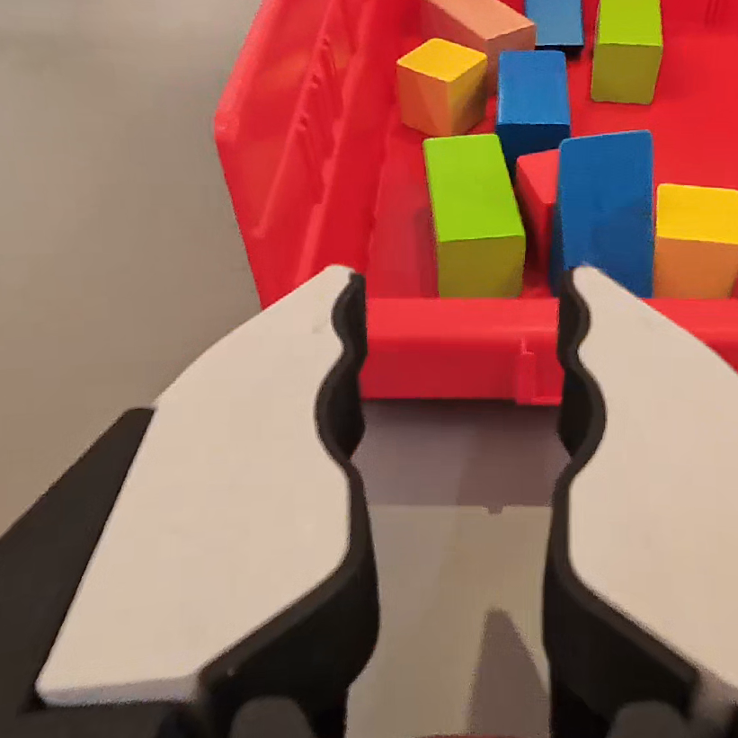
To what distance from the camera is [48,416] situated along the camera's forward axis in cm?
24.6

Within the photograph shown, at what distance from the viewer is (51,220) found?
313mm

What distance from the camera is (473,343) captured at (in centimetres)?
18.0

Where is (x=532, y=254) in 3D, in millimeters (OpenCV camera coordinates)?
(63, -45, 264)

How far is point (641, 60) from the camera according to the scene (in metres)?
0.308

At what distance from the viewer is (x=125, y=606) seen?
0.240ft

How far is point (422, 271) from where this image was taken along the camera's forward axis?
0.268 m

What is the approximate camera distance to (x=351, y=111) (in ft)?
0.847

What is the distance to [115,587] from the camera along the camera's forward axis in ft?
0.247

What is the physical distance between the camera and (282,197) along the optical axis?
0.187m
